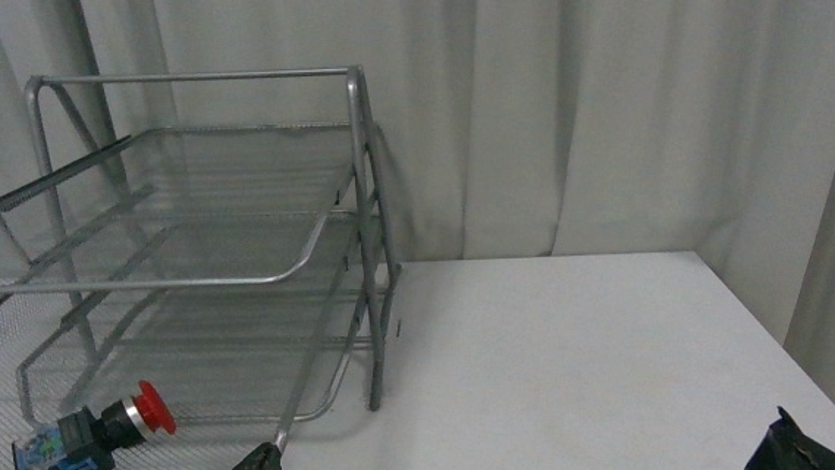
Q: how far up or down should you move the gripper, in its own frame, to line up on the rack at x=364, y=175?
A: down 8.1 centimetres
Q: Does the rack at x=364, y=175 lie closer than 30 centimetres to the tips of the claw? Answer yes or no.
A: no
